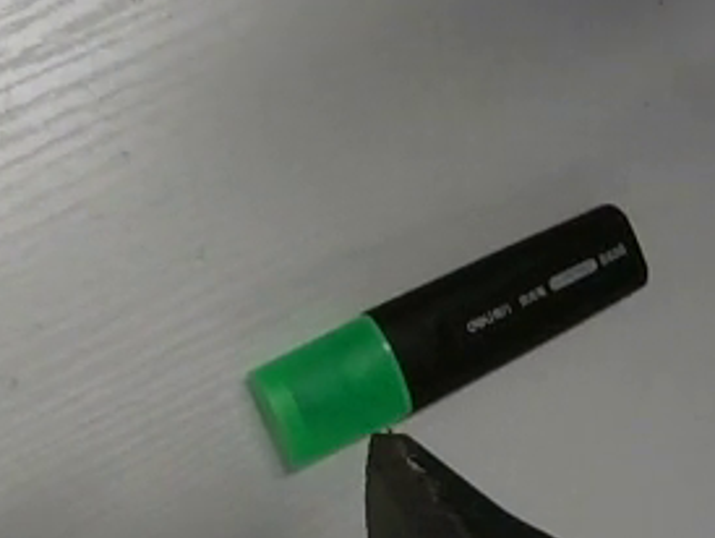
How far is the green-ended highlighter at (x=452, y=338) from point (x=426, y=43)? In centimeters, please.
7.6 centimeters
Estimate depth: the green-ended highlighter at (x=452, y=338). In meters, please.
0.252 meters
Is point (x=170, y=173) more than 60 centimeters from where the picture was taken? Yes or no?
no
